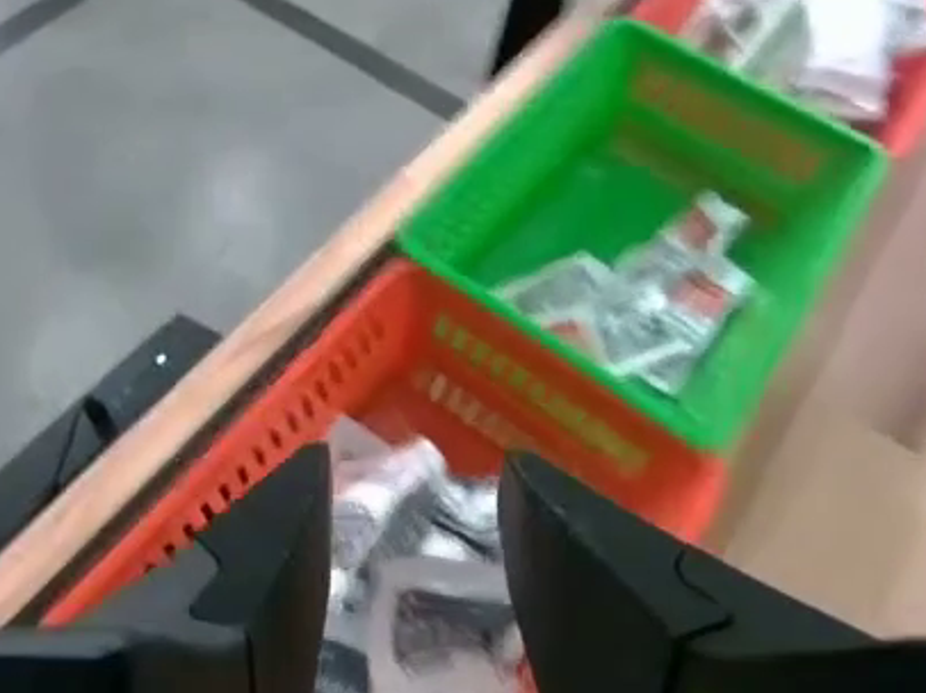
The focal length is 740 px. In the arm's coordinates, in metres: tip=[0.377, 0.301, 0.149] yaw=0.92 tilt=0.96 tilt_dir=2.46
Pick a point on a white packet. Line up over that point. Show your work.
White packet: at (445, 634)
Where the gripper would land: (390, 645)
Offset right in the image ≈ 0.015 m
Offset up in the image ≈ 0.004 m
Image right, in the arm's axes = (cos(yaw), sin(yaw)) = (cos(0.92), sin(0.92)) = (0.606, 0.796)
Image up, in the arm's axes = (-sin(yaw), cos(yaw)) = (-0.796, 0.606)
Move = offset right · image right + offset up · image up = 0.015 · (0.606, 0.796) + 0.004 · (-0.796, 0.606) = (0.006, 0.014) m
Goal = tip + move = (0.377, 0.301) + (0.006, 0.014) = (0.383, 0.315) m
Length of the move = √(0.006² + 0.014²) = 0.015 m
Lined up before moving (within 0.02 m)? 0.015 < 0.02, so yes
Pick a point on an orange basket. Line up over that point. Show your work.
Orange basket: at (913, 92)
Where the gripper would land: (390, 645)
Offset right in the image ≈ 0.210 m
Offset up in the image ≈ 0.208 m
Image right, in the arm's axes = (cos(yaw), sin(yaw)) = (cos(0.92), sin(0.92)) = (0.606, 0.796)
Image up, in the arm's axes = (-sin(yaw), cos(yaw)) = (-0.796, 0.606)
Move = offset right · image right + offset up · image up = 0.210 · (0.606, 0.796) + 0.208 · (-0.796, 0.606) = (-0.038, 0.293) m
Goal = tip + move = (0.377, 0.301) + (-0.038, 0.293) = (0.339, 0.594) m
Length of the move = √((-0.038)² + 0.293²) = 0.295 m
Lined up before moving (within 0.02 m)? 0.295 ≥ 0.02, so no
